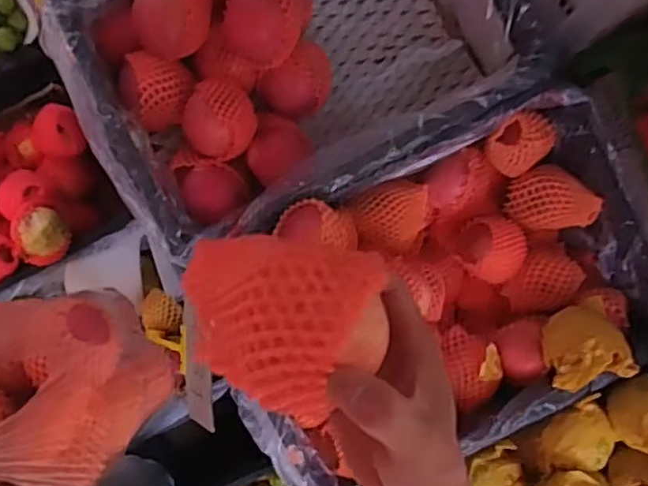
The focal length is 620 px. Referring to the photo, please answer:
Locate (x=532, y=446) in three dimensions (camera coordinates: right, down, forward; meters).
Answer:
(0.255, 0.260, 0.804)

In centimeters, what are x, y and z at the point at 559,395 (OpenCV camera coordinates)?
(27.4, 18.7, 77.7)

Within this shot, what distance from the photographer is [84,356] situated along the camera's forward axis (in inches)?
18.01

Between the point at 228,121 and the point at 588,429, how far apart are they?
55.4cm

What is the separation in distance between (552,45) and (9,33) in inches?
32.35

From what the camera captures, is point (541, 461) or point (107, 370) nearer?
point (107, 370)

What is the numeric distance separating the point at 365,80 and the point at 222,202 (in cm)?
26.7

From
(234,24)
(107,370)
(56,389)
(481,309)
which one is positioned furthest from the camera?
(481,309)

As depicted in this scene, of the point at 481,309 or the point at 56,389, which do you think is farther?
the point at 481,309

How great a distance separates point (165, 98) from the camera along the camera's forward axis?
73.1 cm

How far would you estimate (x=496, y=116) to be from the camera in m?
0.801

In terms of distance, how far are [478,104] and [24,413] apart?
0.607 metres

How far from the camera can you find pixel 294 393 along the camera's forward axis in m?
0.284

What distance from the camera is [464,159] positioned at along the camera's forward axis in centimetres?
85.9

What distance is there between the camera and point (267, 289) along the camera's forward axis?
0.939ft

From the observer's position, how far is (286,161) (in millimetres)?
772

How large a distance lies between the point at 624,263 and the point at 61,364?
703 mm

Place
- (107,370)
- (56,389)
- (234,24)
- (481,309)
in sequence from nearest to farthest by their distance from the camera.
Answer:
1. (56,389)
2. (107,370)
3. (234,24)
4. (481,309)

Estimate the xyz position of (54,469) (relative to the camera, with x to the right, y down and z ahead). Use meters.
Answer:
(-0.198, 0.165, 0.414)

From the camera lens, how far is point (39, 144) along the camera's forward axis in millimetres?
1037

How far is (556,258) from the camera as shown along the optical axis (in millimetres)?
876

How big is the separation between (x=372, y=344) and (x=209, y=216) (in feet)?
1.510

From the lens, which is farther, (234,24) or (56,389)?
(234,24)
